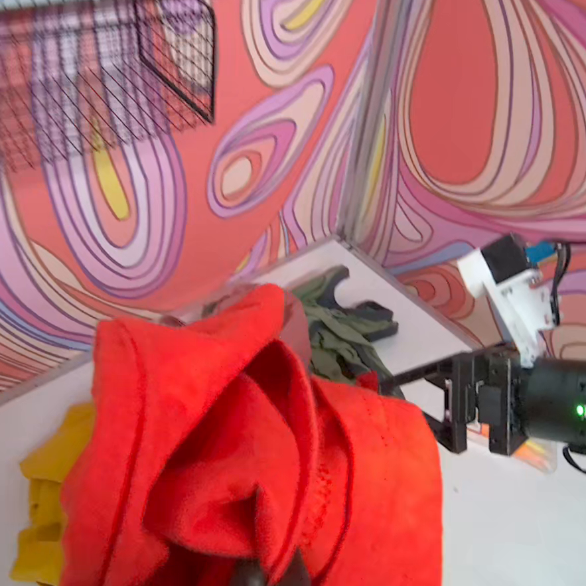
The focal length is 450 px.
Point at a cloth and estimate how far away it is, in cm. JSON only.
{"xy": [267, 473], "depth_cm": 8.8}
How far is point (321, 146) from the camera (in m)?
0.789
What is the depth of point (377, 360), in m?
0.689
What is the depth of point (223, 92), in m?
0.618
